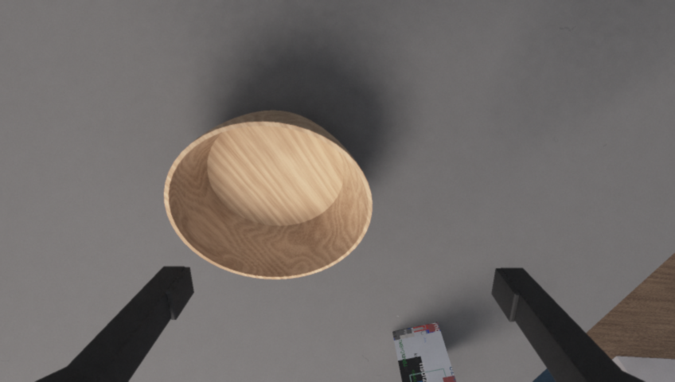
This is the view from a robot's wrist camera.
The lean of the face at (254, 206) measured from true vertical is 90 deg.
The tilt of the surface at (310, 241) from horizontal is 71 deg.
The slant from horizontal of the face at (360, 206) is 74 deg.
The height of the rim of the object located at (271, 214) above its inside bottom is 27 millimeters.
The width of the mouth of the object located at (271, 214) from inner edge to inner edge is 82 millimeters.
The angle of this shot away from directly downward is 38 deg.
